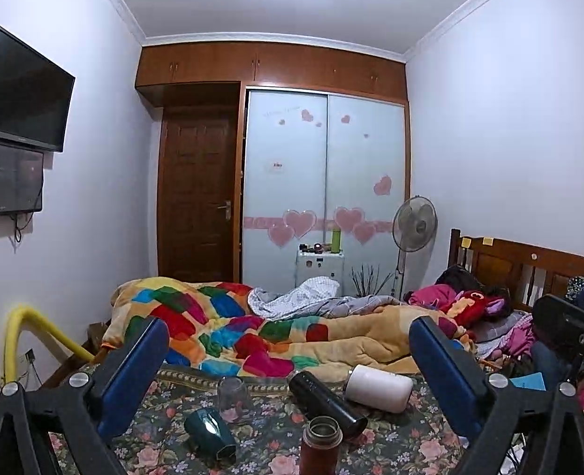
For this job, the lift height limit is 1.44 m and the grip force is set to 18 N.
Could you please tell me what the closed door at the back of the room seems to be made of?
The door seems to be made of wood.
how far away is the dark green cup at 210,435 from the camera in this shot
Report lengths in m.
0.384
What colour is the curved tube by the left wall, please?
Bright yellow
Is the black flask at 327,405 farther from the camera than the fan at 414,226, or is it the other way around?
fan
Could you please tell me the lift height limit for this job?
The lift height limit is 1.44 m.
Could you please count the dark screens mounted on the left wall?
There are two dark screens on the left wall.
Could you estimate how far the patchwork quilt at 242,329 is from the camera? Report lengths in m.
1.046
